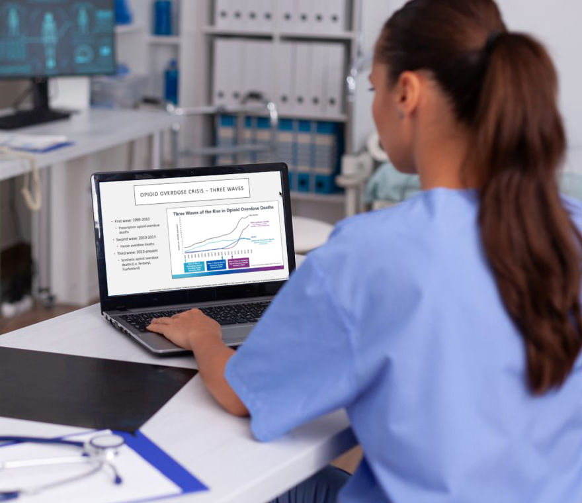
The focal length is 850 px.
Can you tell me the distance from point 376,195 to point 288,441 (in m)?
2.60

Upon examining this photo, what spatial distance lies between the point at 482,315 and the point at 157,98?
10.9ft

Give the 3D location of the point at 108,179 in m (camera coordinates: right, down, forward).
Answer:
(-0.30, -0.12, 1.40)

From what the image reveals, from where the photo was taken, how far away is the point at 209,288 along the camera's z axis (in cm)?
147

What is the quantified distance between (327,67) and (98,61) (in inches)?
47.2

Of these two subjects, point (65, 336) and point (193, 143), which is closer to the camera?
point (65, 336)

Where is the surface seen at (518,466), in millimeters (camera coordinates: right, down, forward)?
(252, 238, 942)

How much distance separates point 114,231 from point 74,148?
1.46m

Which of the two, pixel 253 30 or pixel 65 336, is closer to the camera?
pixel 65 336

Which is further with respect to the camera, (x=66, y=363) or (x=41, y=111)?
(x=41, y=111)

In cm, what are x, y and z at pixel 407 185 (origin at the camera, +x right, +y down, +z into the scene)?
(48, -27, 348)

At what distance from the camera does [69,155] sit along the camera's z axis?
8.95 feet

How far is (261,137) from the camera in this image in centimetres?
424

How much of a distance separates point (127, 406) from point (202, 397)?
0.33ft

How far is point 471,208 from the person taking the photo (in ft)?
3.08

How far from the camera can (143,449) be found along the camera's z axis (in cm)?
100

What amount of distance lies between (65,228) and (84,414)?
2468 millimetres

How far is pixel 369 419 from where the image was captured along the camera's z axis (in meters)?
0.94

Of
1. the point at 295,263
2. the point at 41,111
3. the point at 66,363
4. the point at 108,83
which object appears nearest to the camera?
the point at 66,363

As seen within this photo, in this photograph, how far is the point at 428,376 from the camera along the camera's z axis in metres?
0.90

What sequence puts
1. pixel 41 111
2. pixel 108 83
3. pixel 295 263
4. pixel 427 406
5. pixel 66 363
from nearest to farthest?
pixel 427 406 < pixel 66 363 < pixel 295 263 < pixel 41 111 < pixel 108 83

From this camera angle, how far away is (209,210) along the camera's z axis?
4.73ft

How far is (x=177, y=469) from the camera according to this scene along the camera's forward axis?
37.7 inches
